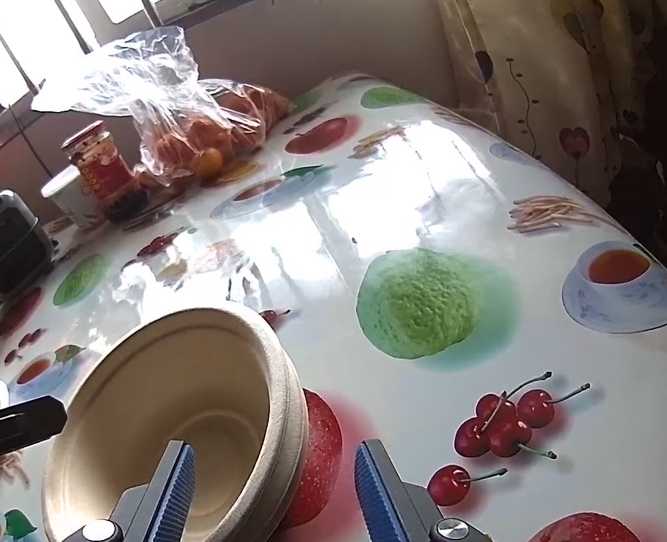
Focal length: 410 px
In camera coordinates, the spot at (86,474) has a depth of 157 mm.
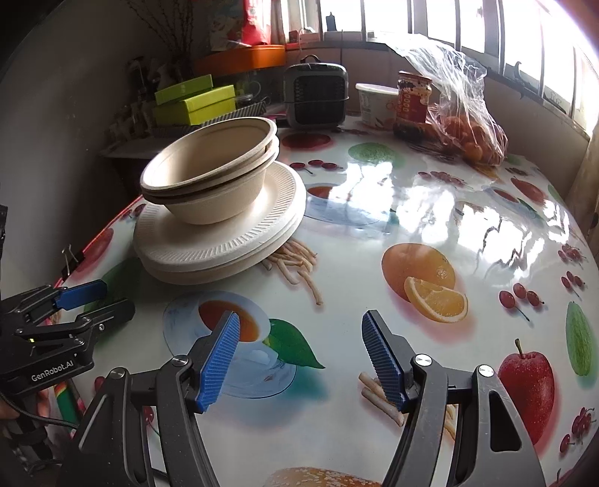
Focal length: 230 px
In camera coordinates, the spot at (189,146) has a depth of 212 mm.
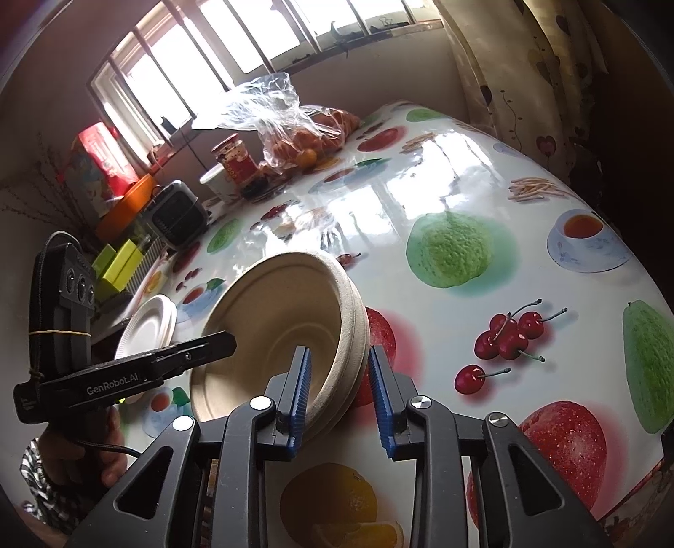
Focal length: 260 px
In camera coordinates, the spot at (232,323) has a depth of 185 mm.
